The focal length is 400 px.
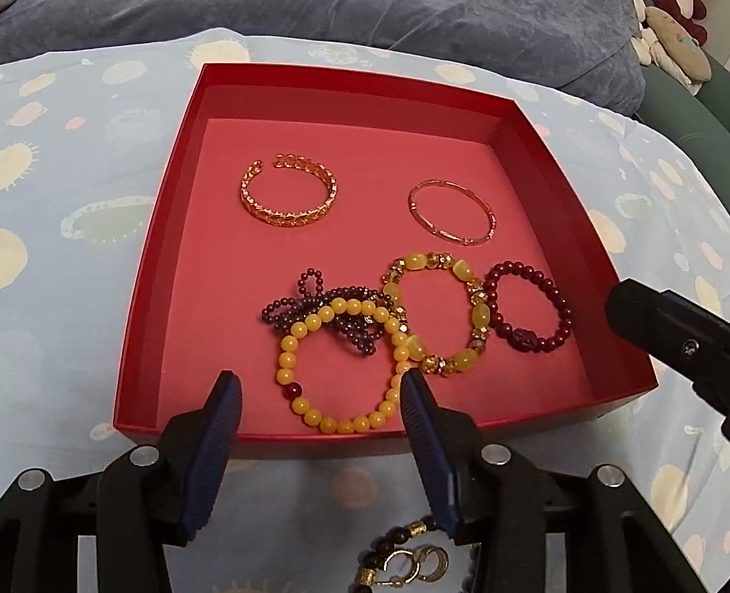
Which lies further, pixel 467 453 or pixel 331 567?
pixel 331 567

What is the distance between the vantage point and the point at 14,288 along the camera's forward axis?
0.161m

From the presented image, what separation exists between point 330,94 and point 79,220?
7.62 inches

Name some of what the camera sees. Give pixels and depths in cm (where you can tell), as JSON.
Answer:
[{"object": "dark red bead bracelet", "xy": [527, 314]}, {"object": "chunky yellow bracelet", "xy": [440, 314]}, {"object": "red tray", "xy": [151, 305], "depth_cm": 15.2}, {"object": "yellow bead bracelet", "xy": [339, 371]}, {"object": "purple bead strand", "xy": [312, 303]}]

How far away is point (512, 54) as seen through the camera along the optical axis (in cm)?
79.8

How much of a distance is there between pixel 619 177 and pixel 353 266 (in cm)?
34.6

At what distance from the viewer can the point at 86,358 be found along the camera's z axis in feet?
0.519

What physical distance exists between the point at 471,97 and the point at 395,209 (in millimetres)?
121

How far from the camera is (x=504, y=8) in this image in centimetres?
79.7

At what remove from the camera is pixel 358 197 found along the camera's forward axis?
253 mm

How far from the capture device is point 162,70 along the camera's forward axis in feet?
0.978

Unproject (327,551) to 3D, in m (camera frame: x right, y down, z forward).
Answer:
(-0.013, 0.107, 0.144)

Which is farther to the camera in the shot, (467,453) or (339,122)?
(339,122)

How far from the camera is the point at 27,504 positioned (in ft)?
0.164

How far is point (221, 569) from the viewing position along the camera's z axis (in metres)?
0.129

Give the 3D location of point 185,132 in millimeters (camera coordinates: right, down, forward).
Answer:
(-97, -90, 192)

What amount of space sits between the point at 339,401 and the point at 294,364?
0.027 meters
